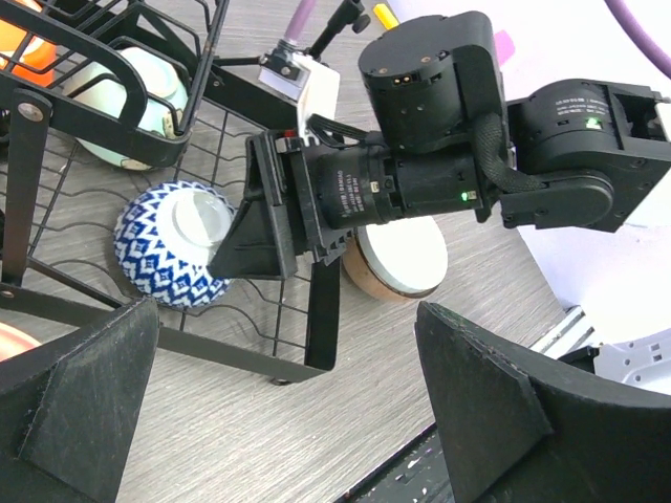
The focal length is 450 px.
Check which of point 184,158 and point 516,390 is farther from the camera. point 184,158
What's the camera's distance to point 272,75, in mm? 314
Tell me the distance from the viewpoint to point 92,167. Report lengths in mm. 385
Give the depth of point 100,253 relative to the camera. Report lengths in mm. 370
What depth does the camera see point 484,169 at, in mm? 266
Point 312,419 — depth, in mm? 433
